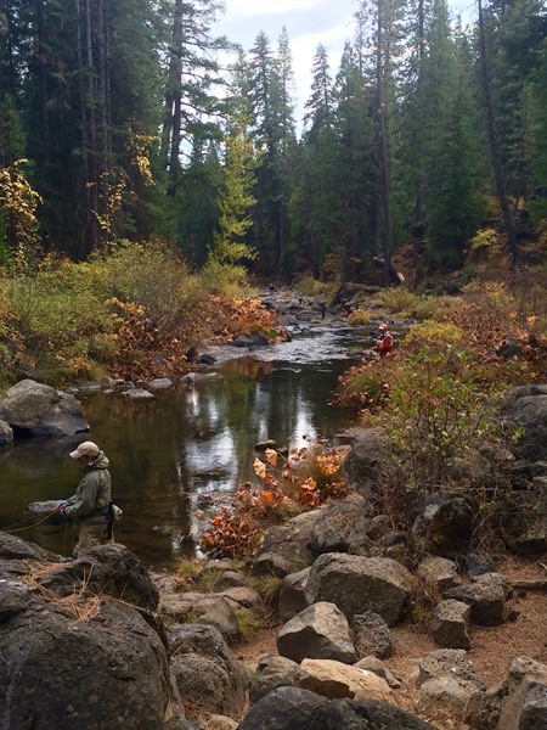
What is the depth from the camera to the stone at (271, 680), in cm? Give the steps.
Edges: (249, 687), (299, 665)
Real size across the line of sight ≈ 31.5 cm
Size in pixels = √((299 − 249)² + (687 − 665)²) = 55 px
Focal length ≈ 700 px
Depth = focal length × real size / size in pixels = 700 × 31.5 / 55 = 400.9 cm
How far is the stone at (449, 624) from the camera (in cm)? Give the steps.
Edges: (449, 599), (449, 648)
Real size across the line of sight ≈ 35.0 cm
Size in pixels = 648 − 599 = 49 px
Depth = focal length × real size / size in pixels = 700 × 35.0 / 49 = 500.0 cm
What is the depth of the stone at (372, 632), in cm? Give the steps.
Edges: (372, 611), (372, 656)
Real size across the line of sight ≈ 31.5 cm
Size in pixels = 656 − 611 = 45 px
Depth = focal length × real size / size in pixels = 700 × 31.5 / 45 = 490.0 cm
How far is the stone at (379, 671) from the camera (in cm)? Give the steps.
Edges: (356, 661), (400, 687)
Real size across the line of sight ≈ 31.0 cm
Size in pixels = √((400 − 356)² + (687 − 661)²) = 51 px
Depth = focal length × real size / size in pixels = 700 × 31.0 / 51 = 425.5 cm
